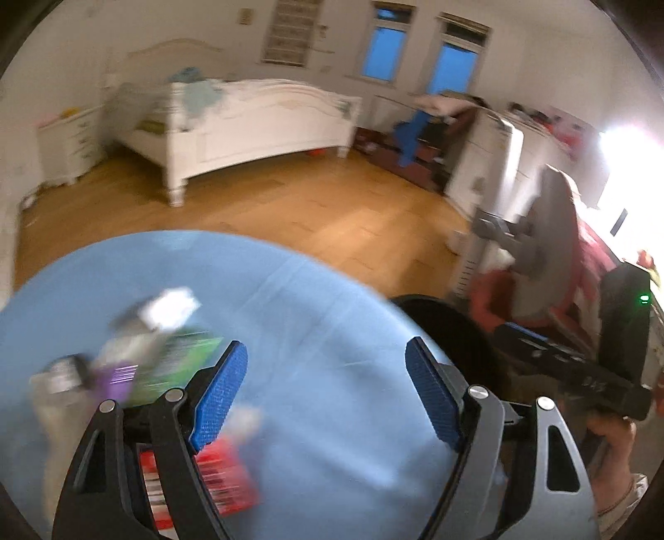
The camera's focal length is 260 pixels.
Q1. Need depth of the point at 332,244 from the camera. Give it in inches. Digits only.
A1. 51.4

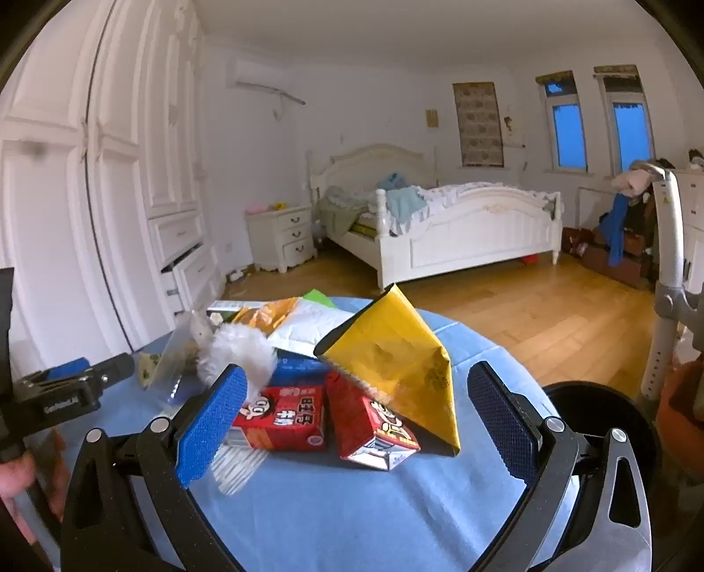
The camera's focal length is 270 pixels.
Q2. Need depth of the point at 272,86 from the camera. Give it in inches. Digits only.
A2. 95.5

